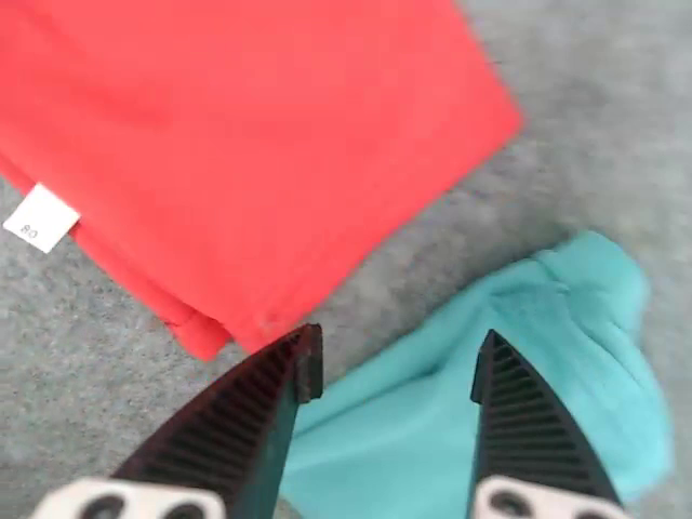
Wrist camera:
- What's the distance from my viewpoint to the surface at (384, 190)?
Options: 0.12 metres | 0.19 metres | 0.08 metres
- 0.19 metres
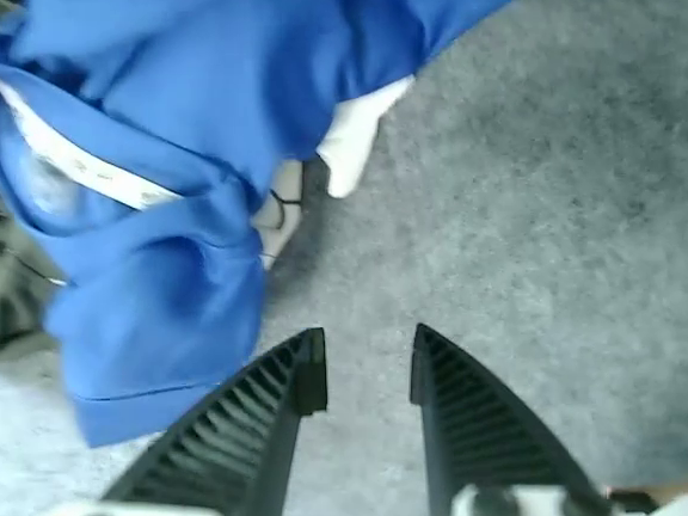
- What's the distance from my viewpoint to the surface at (50, 319)?
Options: 0.18 metres | 0.11 metres
- 0.18 metres
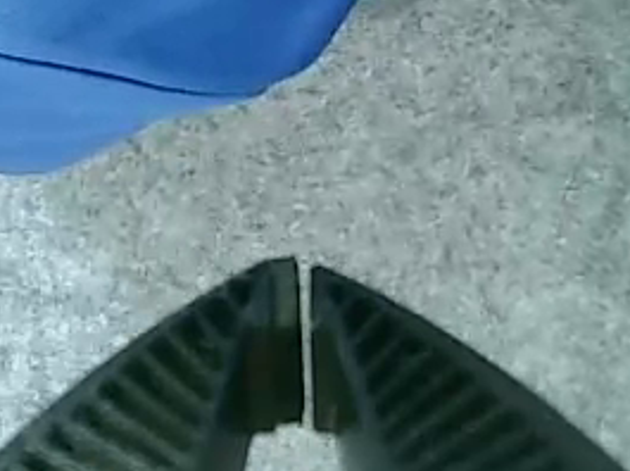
- What's the distance from my viewpoint to the surface at (388, 412)?
Options: 0.11 metres | 0.22 metres | 0.15 metres | 0.31 metres
- 0.11 metres
